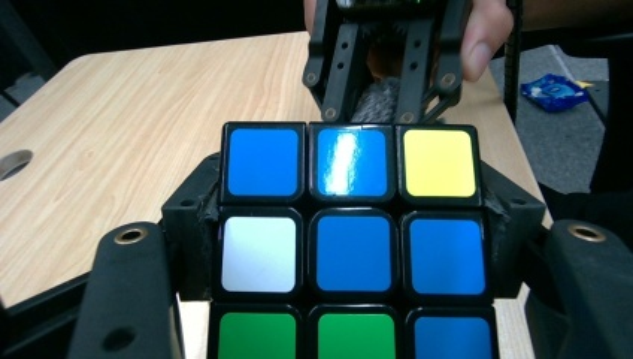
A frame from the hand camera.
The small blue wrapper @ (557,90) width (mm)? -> About 198 mm
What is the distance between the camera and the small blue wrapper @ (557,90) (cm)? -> About 132.9 cm
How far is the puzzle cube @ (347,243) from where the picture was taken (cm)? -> About 7.4 cm
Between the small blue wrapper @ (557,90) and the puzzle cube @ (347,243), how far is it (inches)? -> About 64.7 in
